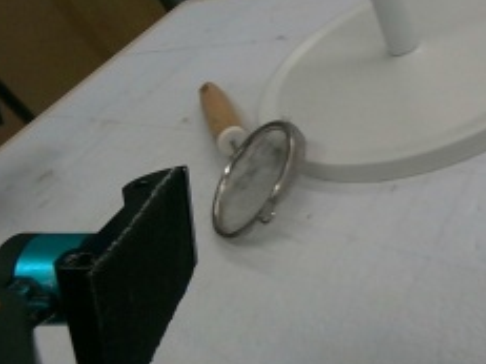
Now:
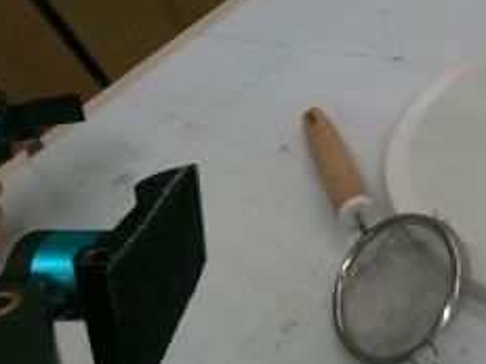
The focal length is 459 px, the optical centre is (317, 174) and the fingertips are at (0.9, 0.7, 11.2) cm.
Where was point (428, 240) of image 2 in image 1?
[282, 144]
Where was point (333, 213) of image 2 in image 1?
[216, 149]
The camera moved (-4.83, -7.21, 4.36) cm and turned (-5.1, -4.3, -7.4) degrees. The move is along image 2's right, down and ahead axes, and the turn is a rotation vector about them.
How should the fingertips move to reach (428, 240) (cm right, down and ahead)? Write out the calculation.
In image 1: (282, 144)
Lens distortion: small
Without the rotation = (282, 144) rotated by (5.1, 4.3, 7.4) degrees = (323, 101)
Parallax in y = 101 - 240 = -139 px
Pixels from centre = 101 - 174 = -73 px
Depth = (focal length · move down - pixels from centre · move ahead) / parallax = (459 · (-7.21) - (-73) · 4.36) / (-139) = (-3309.39 - (-318.28)) / (-139) = -2991.11 / (-139) = 21.5 cm
Right of the camera = (x - centre x) · depth / focal length = (428 - 317) · 21.5 / 459 = 5.2 cm
Down from the camera = (y - centre y) · depth / focal length = (240 - 174) · 21.5 / 459 = 3.1 cm
From the fingertips = (right, down, depth) - fingertips = (5.2, 3.1, 21.5) - (0.9, 0.7, 11.2) = (4.3, 2.4, 10.3) cm
Between the fingers? no
